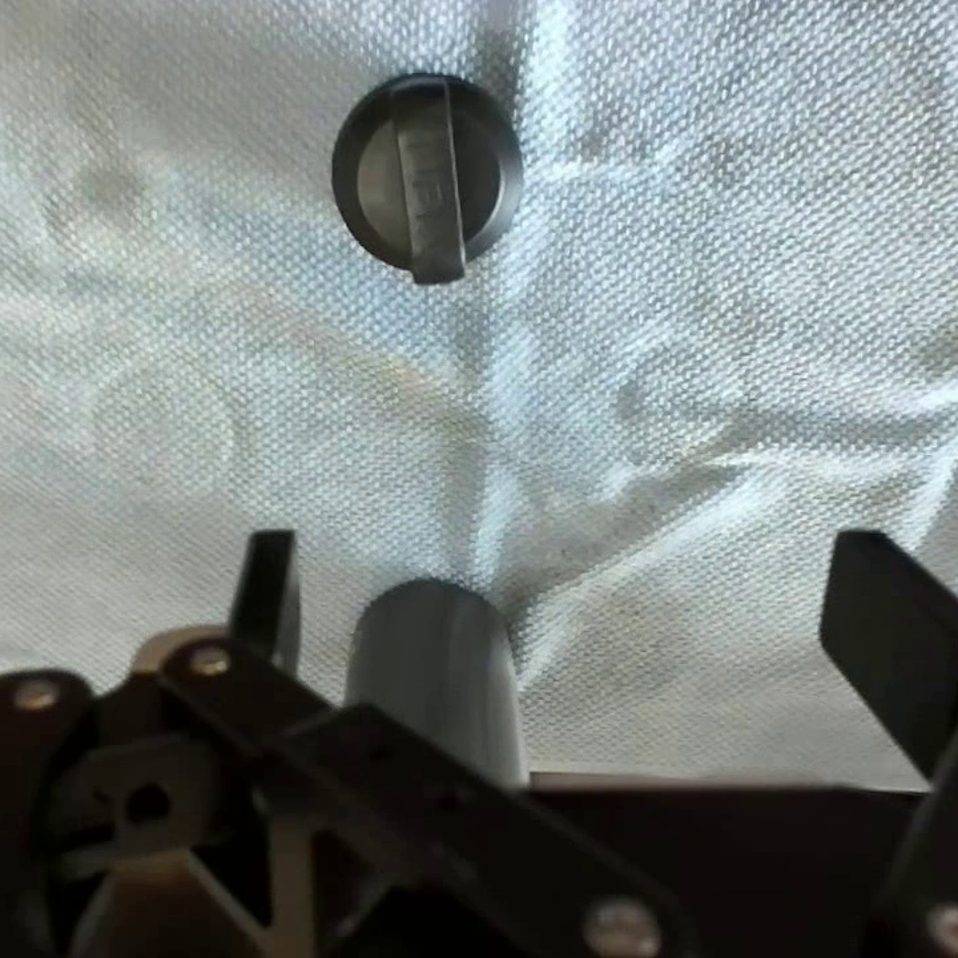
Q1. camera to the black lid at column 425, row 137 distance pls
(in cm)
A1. about 35 centimetres

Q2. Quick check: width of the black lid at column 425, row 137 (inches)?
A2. about 3 inches

